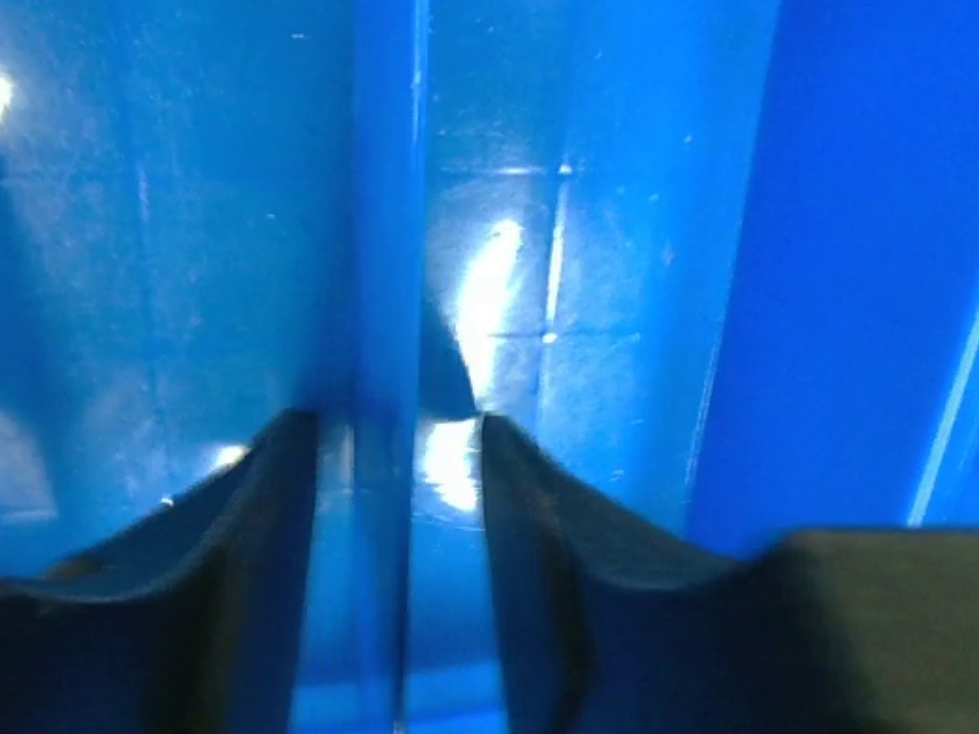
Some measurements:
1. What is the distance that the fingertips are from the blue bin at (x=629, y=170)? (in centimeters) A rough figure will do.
7 centimeters
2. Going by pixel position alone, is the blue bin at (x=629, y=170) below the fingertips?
no
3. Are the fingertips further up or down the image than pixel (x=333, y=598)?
up
